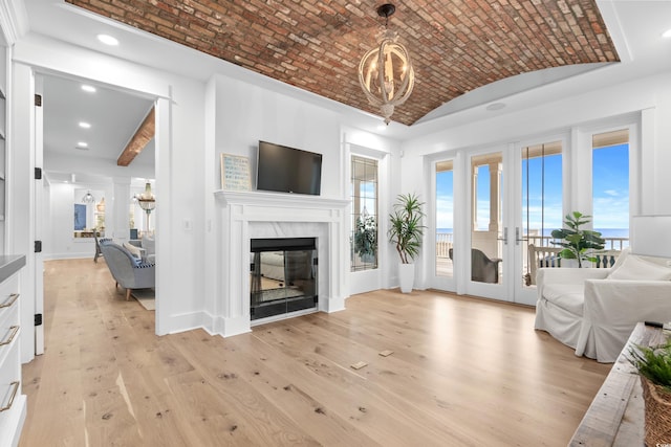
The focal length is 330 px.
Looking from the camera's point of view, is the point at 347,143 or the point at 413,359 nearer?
the point at 413,359

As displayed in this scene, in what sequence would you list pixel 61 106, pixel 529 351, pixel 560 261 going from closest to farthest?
1. pixel 529 351
2. pixel 560 261
3. pixel 61 106

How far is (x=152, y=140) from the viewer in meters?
6.71

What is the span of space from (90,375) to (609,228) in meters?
5.38

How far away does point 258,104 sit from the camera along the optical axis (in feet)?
12.2

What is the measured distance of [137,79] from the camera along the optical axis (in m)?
3.20

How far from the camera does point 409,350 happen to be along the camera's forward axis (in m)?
2.89

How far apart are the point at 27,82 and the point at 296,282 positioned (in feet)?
10.2

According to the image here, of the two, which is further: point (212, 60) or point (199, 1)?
point (212, 60)

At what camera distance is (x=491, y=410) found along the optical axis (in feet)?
6.35

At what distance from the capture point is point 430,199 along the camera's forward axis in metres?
5.68

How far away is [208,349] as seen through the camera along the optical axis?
2.92 metres

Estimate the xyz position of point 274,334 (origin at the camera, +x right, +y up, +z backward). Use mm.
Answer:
(-627, -1135, -3330)

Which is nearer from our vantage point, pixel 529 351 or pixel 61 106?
pixel 529 351

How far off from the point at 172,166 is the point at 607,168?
4.99 metres

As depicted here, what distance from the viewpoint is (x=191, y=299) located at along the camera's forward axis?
11.4 feet

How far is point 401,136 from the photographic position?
5.73 metres

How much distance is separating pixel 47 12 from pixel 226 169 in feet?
5.74

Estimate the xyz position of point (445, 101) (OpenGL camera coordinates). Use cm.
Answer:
(158, 177, -471)

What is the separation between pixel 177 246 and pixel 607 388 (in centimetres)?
348

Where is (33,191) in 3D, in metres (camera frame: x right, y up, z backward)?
(-2.52, 0.27, -2.71)

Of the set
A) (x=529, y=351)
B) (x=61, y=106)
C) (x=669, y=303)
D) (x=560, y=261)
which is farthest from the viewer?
(x=61, y=106)

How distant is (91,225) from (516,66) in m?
13.7
